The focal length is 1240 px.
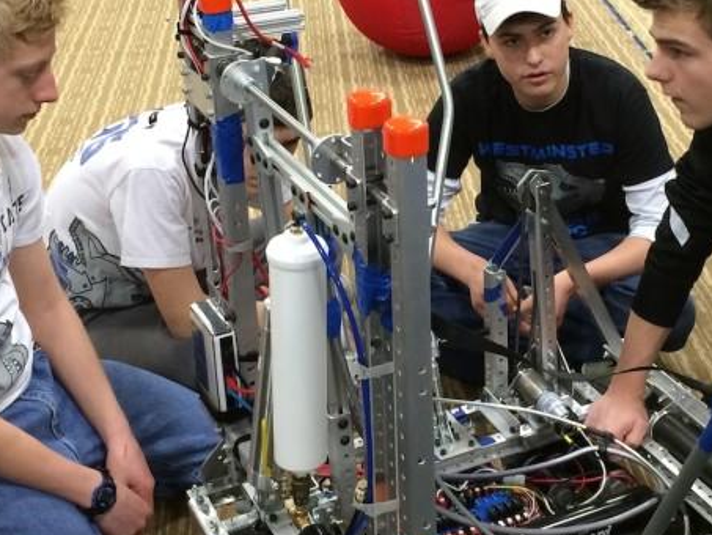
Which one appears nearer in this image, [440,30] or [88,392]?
[88,392]

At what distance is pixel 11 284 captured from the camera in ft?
7.39

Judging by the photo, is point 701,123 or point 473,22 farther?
point 473,22

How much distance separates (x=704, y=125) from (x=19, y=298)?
4.09 feet

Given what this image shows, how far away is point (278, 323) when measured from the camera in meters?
1.59

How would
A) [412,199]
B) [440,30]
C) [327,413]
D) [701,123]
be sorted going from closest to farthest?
[412,199] → [327,413] → [701,123] → [440,30]

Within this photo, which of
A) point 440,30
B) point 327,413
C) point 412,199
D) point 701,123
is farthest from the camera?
point 440,30

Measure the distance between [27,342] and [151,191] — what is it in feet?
1.15

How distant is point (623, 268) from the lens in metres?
2.58

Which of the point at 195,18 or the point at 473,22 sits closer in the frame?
the point at 195,18

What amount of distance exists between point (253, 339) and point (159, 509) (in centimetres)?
58

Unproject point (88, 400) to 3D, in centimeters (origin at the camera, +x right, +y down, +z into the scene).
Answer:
(-48, 24, 229)

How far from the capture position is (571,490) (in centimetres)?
225

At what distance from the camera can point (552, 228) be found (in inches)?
91.4

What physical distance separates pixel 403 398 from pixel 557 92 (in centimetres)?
126

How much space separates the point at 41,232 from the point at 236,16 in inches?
23.7

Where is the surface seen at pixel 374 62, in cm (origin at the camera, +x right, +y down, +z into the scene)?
(7, -75, 449)

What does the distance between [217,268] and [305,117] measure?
0.40 meters

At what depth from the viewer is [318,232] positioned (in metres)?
1.57

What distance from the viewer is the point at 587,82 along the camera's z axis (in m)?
2.60

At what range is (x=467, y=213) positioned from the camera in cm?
344

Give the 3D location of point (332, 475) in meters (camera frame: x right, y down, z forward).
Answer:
(-0.03, 0.30, 1.80)

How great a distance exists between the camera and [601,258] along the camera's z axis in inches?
103
